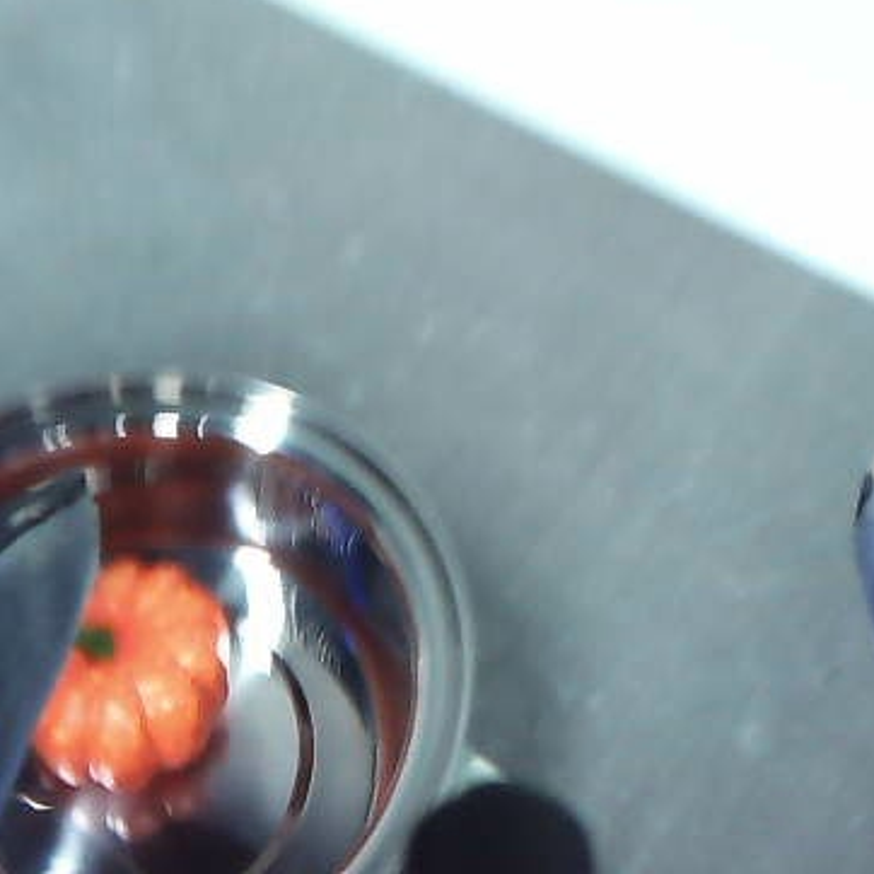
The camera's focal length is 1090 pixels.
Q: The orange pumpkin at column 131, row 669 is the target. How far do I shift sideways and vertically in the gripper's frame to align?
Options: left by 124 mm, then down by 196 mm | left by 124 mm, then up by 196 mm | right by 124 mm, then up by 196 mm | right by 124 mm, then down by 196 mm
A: left by 124 mm, then down by 196 mm
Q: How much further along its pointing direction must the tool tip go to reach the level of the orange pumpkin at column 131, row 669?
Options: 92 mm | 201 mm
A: 201 mm
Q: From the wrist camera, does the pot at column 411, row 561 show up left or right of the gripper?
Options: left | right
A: left
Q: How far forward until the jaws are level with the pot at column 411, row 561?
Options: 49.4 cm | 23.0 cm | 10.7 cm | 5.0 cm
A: 23.0 cm
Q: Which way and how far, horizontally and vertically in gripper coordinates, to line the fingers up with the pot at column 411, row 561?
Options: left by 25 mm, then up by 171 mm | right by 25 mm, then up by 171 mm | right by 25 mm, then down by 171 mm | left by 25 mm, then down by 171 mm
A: left by 25 mm, then down by 171 mm
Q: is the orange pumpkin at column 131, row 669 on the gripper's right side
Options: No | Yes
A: No
